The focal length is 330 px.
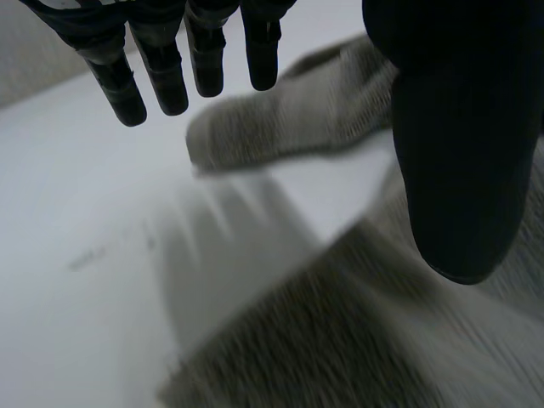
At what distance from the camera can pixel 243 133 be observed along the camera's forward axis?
0.24 m

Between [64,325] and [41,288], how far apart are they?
0.05 meters

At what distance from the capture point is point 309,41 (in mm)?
454

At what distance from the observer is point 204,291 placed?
7.09 inches

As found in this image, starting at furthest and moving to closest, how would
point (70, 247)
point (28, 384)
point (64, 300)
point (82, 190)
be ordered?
1. point (82, 190)
2. point (70, 247)
3. point (64, 300)
4. point (28, 384)

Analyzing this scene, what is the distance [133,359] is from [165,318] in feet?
0.08

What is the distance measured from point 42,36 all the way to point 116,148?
43.5cm

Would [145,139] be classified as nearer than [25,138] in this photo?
Yes

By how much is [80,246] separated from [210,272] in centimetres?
11.5

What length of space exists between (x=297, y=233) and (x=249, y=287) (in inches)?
1.65

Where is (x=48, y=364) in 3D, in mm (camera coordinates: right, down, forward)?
(-118, 83, 174)

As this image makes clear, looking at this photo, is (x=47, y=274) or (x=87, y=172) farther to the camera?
(x=87, y=172)

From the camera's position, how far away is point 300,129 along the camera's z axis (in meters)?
0.24

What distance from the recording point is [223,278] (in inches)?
7.22

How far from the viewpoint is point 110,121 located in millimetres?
415

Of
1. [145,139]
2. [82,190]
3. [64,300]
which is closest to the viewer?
[64,300]

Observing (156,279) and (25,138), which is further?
(25,138)

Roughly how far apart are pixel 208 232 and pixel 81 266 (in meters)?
0.09

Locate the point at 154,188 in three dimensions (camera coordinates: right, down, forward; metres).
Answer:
(-0.095, -0.015, 0.266)

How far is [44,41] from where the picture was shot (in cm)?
60.1

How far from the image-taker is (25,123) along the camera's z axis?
1.705 ft

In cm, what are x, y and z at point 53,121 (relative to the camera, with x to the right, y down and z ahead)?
(-32.4, -12.7, 48.9)

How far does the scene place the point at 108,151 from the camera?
1.136ft
